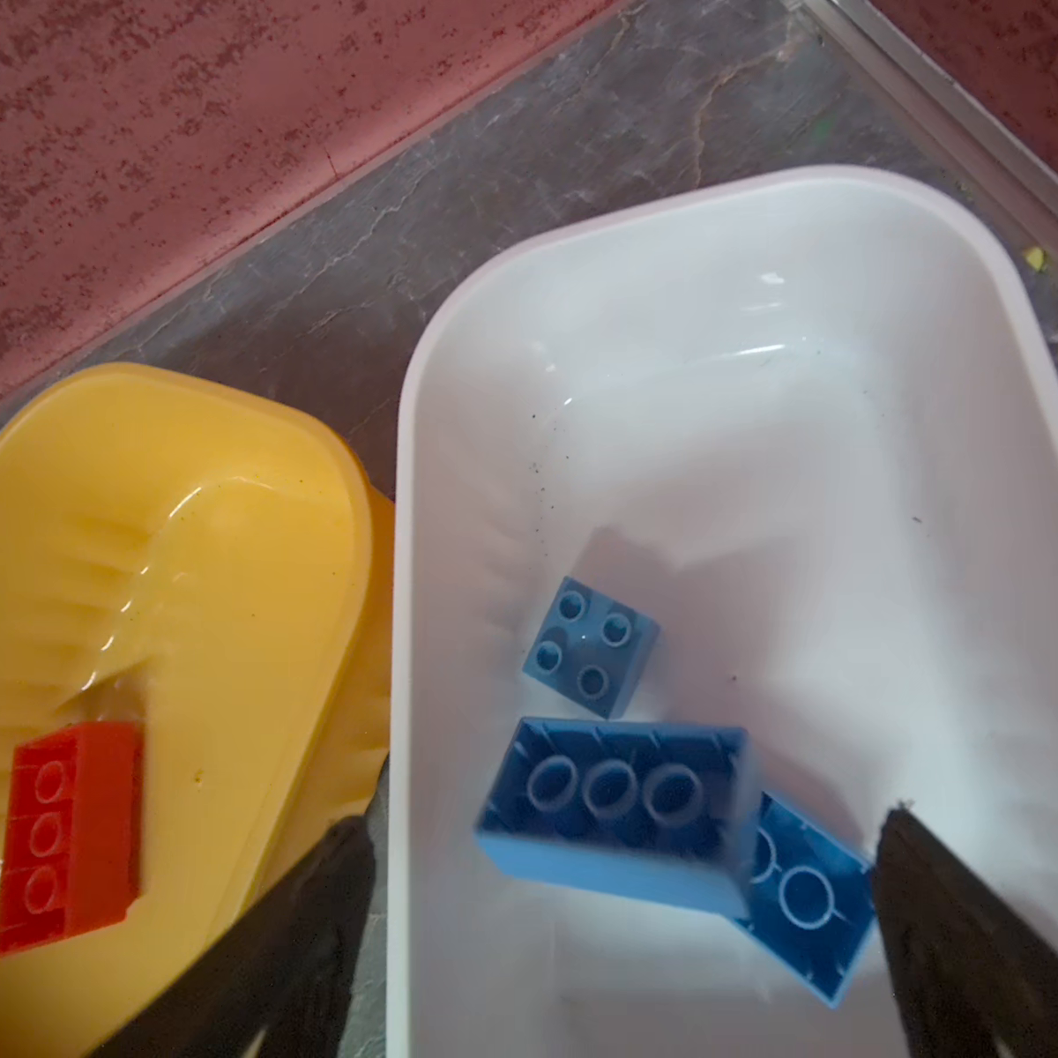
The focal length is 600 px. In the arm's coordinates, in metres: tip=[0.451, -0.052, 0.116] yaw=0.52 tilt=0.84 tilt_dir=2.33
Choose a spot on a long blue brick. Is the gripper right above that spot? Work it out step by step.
Long blue brick: pixel (614, 812)
Where the gripper would land: (658, 820)
Offset right in the image ≈ -0.010 m
Offset up in the image ≈ 0.001 m
Image right, in the arm's axes = (cos(yaw), sin(yaw)) = (cos(0.52), sin(0.52)) = (0.868, 0.497)
Image up, in the arm's axes = (-sin(yaw), cos(yaw)) = (-0.497, 0.868)
Move = offset right · image right + offset up · image up = -0.010 · (0.868, 0.497) + 0.001 · (-0.497, 0.868) = (-0.009, -0.004) m
Goal = tip + move = (0.451, -0.052) + (-0.009, -0.004) = (0.442, -0.056) m
Length of the move = √((-0.009)² + (-0.004)²) = 0.010 m
Lined up (within 0.02 m)? 0.010 < 0.02, so yes
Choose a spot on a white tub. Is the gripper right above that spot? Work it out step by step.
White tub: pixel (972, 439)
Where the gripper would land: (658, 820)
Offset right in the image ≈ 0.086 m
Offset up in the image ≈ 0.088 m
Image right, in the arm's axes = (cos(yaw), sin(yaw)) = (cos(0.52), sin(0.52)) = (0.868, 0.497)
Image up, in the arm's axes = (-sin(yaw), cos(yaw)) = (-0.497, 0.868)
Move = offset right · image right + offset up · image up = 0.086 · (0.868, 0.497) + 0.088 · (-0.497, 0.868) = (0.031, 0.119) m
Goal = tip + move = (0.451, -0.052) + (0.031, 0.119) = (0.482, 0.067) m
Length of the move = √(0.031² + 0.119²) = 0.123 m
Lined up (within 0.02 m)? 0.123 ≥ 0.02, so no
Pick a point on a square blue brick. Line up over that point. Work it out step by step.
Square blue brick: pixel (585, 646)
Where the gripper would land: (658, 820)
Offset right in the image ≈ -0.027 m
Offset up in the image ≈ 0.041 m
Image right, in the arm's axes = (cos(yaw), sin(yaw)) = (cos(0.52), sin(0.52)) = (0.868, 0.497)
Image up, in the arm's axes = (-sin(yaw), cos(yaw)) = (-0.497, 0.868)
Move = offset right · image right + offset up · image up = -0.027 · (0.868, 0.497) + 0.041 · (-0.497, 0.868) = (-0.044, 0.022) m
Goal = tip + move = (0.451, -0.052) + (-0.044, 0.022) = (0.407, -0.030) m
Length of the move = √((-0.044)² + 0.022²) = 0.049 m
Lined up before the move (within 0.02 m)? 0.049 ≥ 0.02, so no
